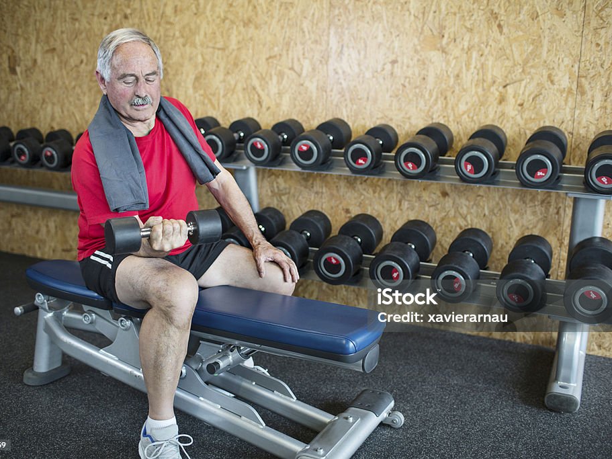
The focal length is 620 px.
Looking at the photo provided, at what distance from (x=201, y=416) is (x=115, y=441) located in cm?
29

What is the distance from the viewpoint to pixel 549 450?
6.63ft

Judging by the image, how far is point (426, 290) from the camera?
8.70 ft

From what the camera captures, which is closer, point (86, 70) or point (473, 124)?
point (473, 124)

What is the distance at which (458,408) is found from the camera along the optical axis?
2.30 meters

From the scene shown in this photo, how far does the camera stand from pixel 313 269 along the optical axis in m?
2.80

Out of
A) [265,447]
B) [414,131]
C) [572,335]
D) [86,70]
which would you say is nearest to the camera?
[265,447]

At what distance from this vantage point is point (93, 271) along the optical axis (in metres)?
2.07

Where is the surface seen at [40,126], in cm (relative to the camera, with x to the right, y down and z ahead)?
(-167, -65, 392)

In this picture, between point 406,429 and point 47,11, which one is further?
point 47,11

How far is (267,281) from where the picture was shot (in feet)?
7.15

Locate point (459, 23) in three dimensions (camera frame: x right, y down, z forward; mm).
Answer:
(667, -894, 2715)

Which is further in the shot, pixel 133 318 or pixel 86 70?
pixel 86 70

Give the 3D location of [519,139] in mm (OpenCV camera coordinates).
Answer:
(923, -389, 2710)

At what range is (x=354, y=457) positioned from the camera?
1.98m

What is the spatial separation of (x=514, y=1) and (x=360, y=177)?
1029mm

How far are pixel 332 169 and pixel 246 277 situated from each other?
2.59 feet

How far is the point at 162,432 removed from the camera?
1864 mm

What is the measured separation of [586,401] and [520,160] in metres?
0.94

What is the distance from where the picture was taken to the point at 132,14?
3450 millimetres

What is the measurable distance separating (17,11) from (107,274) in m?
2.58

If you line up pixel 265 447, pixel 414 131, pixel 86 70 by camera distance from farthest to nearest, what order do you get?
pixel 86 70 → pixel 414 131 → pixel 265 447

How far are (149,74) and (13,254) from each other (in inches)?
103
